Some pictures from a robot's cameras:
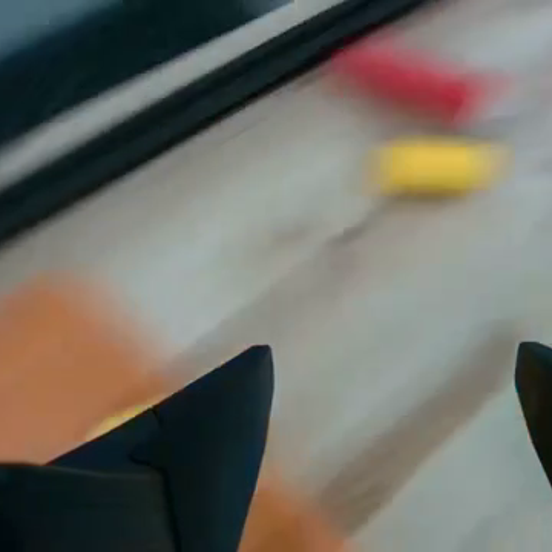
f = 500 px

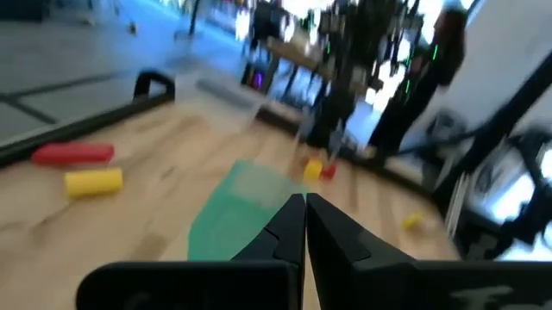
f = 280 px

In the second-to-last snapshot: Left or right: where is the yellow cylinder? right
